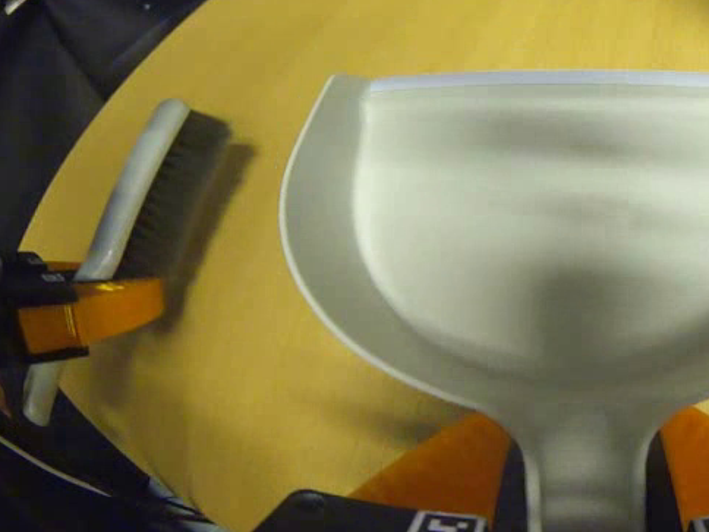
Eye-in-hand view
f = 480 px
Is the point at (463, 251) out past 0.4 m from the camera?
no
Estimate how far the point at (463, 251) lies from the point at (405, 512) in the physical scene.
approximately 0.102 m
I need the actual distance from the off-white plastic dustpan at (567, 239) to the point at (514, 116), not the on-screen one.
approximately 0.056 m
Distance of the point at (514, 116) from the lens?
approximately 0.155 m
how far away is the off-white plastic dustpan at (567, 239) from the camera in this shot
approximately 0.141 m
